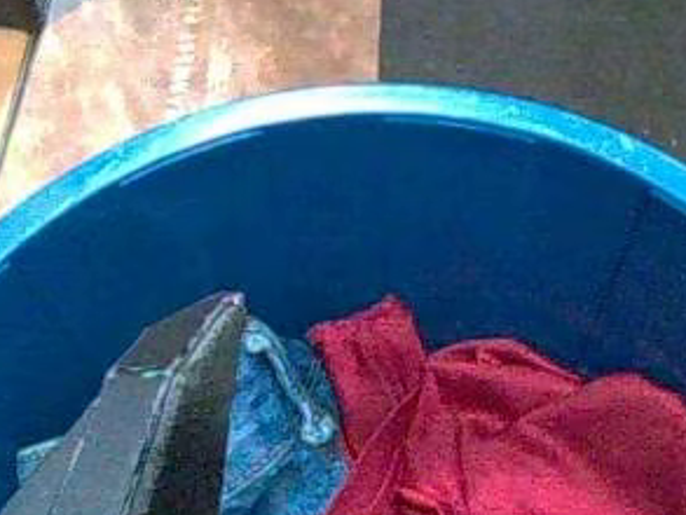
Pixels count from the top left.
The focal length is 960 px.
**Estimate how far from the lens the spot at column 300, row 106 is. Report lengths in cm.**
31.4

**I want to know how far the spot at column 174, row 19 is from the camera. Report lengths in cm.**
105.8

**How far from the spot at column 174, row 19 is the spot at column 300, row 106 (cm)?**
79.2

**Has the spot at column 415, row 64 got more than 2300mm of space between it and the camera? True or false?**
False.

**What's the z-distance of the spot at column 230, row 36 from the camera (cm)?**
104.2

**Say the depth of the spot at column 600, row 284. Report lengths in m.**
0.341

